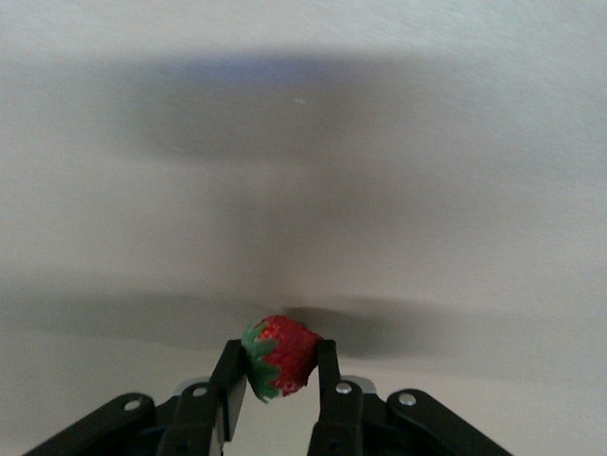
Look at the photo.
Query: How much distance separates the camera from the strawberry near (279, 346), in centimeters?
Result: 14
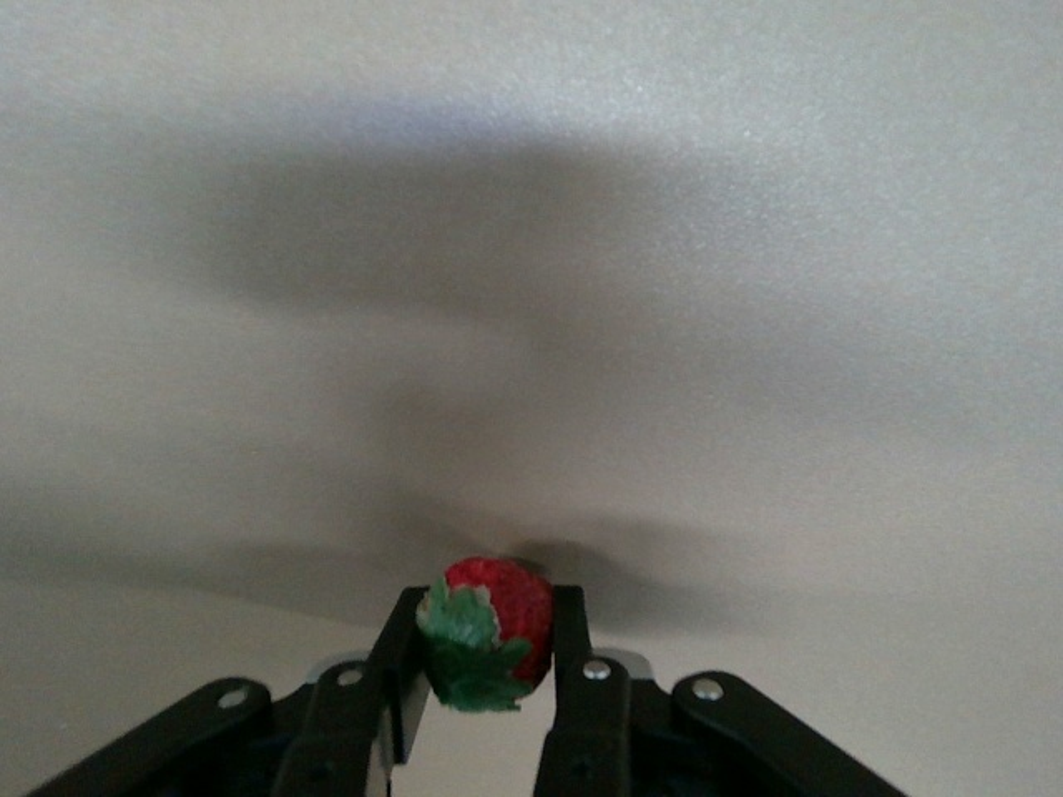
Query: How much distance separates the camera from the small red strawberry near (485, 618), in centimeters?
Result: 14
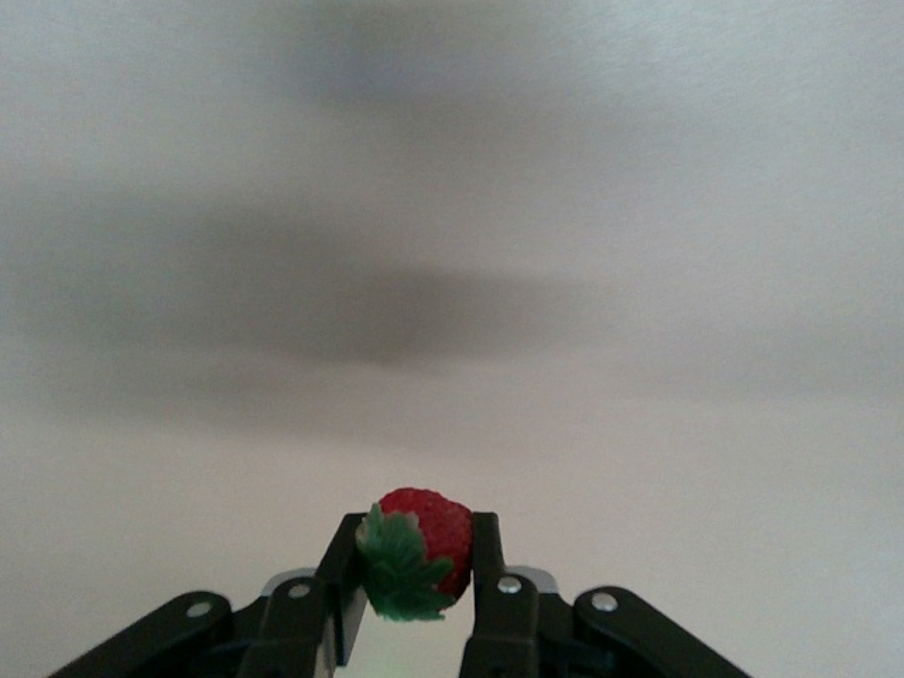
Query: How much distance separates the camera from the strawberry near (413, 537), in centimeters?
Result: 13
